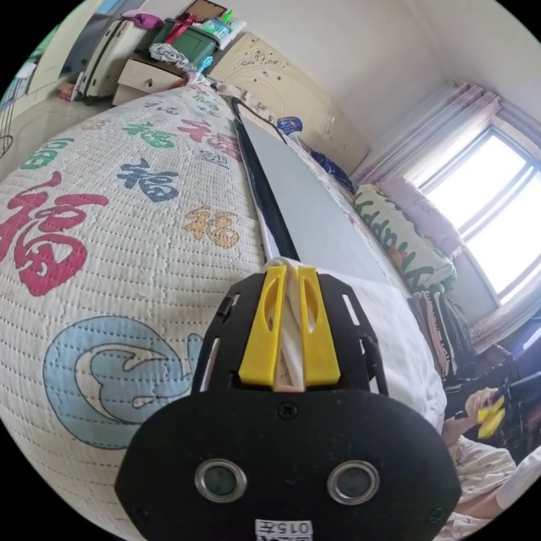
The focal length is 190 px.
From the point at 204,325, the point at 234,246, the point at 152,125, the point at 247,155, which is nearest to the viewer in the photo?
the point at 204,325

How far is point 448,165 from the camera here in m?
1.447

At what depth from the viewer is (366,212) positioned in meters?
1.406

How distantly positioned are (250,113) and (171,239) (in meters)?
1.571

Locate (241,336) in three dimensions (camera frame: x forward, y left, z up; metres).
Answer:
(0.078, 0.013, -0.028)

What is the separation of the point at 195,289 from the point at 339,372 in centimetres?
15.7

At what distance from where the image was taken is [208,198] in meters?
0.272

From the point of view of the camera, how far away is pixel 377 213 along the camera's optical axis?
4.342 ft

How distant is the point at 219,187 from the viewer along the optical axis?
1.006 feet

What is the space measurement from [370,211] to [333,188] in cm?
38.0

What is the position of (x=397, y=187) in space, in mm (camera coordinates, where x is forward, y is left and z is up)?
(1381, -1167, 774)

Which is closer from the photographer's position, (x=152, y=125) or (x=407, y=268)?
(x=152, y=125)

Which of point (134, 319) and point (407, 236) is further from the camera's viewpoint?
point (407, 236)

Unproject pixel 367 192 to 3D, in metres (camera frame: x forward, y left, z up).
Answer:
(1.460, -0.874, 0.712)

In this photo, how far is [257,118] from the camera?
1238 mm

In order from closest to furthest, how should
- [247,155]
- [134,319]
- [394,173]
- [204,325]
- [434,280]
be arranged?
[134,319], [204,325], [247,155], [434,280], [394,173]

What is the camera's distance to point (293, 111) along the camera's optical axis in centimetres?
166.0

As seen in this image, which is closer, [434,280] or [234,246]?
[234,246]

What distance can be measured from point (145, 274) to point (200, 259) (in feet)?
0.210

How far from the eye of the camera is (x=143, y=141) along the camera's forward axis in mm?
254

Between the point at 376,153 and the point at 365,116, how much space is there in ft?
1.867

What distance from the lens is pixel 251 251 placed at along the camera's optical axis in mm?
262

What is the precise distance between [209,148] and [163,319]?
17.04 inches
